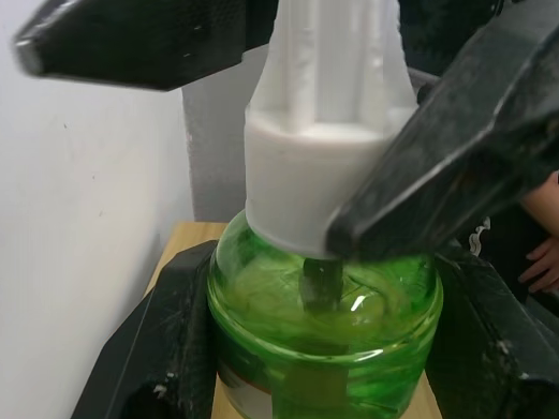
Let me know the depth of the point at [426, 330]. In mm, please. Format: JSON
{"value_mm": 66}
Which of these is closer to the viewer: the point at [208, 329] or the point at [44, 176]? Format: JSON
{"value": "point at [208, 329]"}
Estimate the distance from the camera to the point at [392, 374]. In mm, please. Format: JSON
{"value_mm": 66}
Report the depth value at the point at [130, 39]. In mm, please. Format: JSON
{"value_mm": 61}
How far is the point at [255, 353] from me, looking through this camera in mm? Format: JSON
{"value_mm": 64}
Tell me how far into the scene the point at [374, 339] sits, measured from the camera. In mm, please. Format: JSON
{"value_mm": 63}
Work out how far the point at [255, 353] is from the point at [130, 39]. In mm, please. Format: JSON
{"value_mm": 50}
